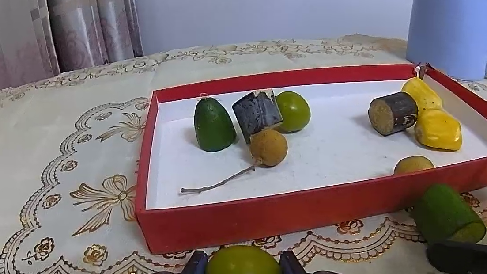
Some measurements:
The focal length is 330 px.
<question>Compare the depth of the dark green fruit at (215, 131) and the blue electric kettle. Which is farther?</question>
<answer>the blue electric kettle</answer>
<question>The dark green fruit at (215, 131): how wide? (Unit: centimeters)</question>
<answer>3.0 cm</answer>
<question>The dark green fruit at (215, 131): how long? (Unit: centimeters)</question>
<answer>4.5 cm</answer>
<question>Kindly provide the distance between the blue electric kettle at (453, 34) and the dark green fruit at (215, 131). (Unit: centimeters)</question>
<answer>41.6 cm</answer>
